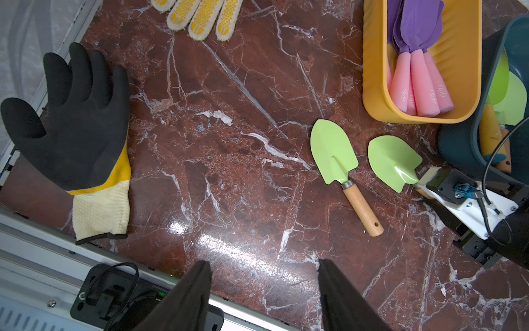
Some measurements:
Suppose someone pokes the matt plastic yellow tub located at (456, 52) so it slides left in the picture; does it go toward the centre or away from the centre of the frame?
toward the centre
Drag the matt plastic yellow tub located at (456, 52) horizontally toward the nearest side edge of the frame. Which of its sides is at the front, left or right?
right
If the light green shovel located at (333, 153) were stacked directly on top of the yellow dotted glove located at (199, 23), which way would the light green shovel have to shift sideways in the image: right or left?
left
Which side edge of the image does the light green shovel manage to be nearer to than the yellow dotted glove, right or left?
right
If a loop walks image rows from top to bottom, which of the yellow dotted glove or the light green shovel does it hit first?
the yellow dotted glove
